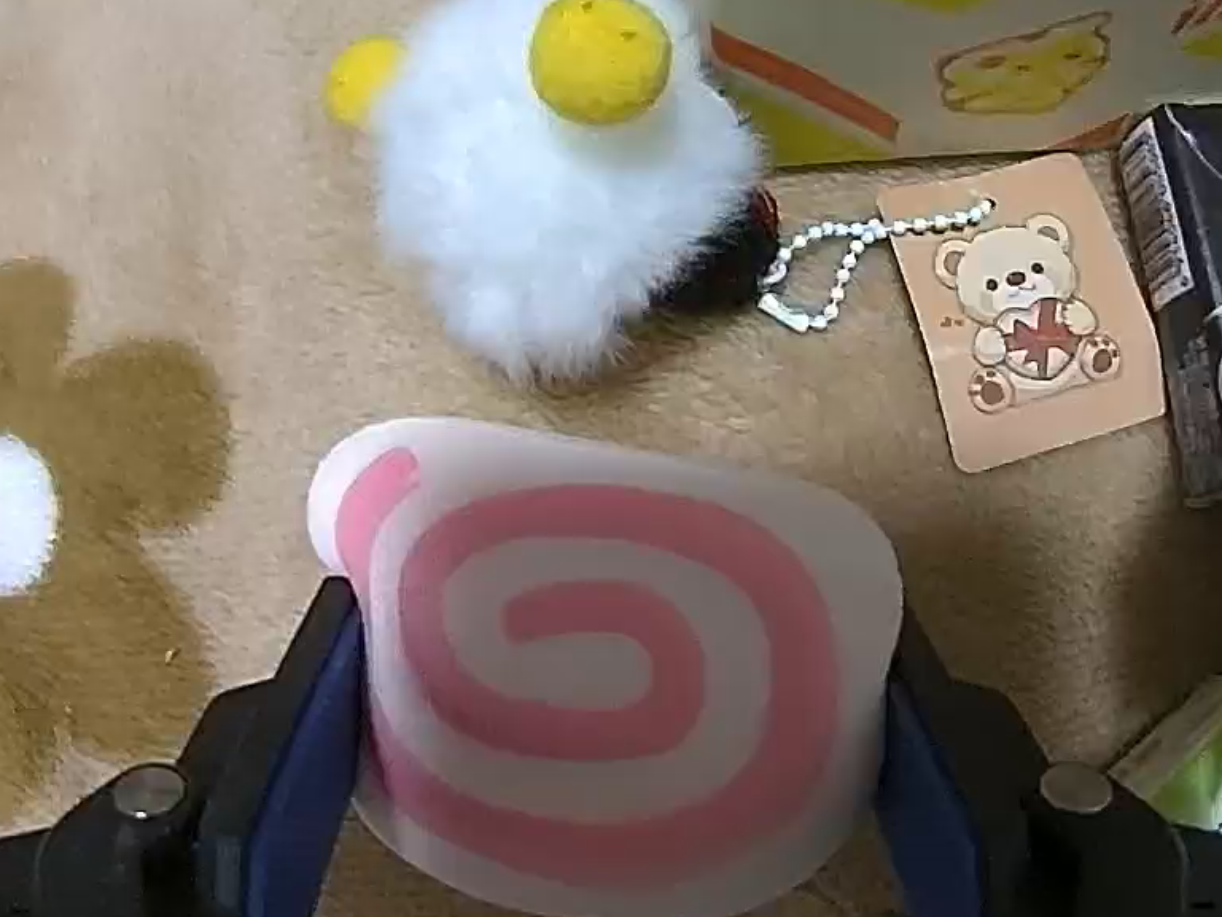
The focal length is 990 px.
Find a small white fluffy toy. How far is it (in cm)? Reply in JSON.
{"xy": [557, 144], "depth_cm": 11.2}
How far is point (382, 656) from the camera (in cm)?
10.1
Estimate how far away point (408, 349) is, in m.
0.17
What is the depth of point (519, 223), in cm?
11.9
